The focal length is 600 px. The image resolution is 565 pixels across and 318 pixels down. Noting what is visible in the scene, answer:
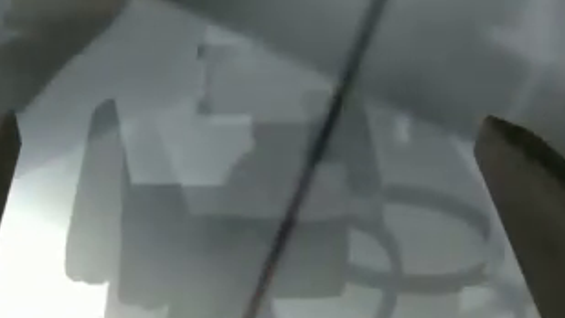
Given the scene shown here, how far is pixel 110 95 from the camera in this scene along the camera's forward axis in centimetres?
20.4

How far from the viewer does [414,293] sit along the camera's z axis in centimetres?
21.5

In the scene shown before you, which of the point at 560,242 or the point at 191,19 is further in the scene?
the point at 191,19

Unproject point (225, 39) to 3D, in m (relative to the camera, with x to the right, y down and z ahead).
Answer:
(-0.021, -0.043, 0.216)

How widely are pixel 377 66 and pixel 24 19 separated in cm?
12.9

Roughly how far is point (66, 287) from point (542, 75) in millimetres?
191

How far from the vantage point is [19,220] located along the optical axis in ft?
0.619

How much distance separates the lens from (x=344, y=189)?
21.6 cm

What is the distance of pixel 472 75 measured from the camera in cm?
23.5

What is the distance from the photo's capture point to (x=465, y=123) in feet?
0.758

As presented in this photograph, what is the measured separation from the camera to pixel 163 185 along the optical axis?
0.201 m

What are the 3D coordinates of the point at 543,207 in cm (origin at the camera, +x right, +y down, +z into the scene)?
(4.2, 0.8, 10.4)

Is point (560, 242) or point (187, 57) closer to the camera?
point (560, 242)

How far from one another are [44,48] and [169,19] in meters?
0.045

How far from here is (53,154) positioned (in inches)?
7.71

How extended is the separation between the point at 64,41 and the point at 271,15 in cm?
7.5

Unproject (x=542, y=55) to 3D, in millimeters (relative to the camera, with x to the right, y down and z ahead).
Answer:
(99, -40, 243)

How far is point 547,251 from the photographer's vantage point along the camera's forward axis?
0.104 m

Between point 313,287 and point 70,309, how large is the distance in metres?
0.081

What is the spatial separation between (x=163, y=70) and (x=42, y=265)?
78 mm

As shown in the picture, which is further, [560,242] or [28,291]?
[28,291]
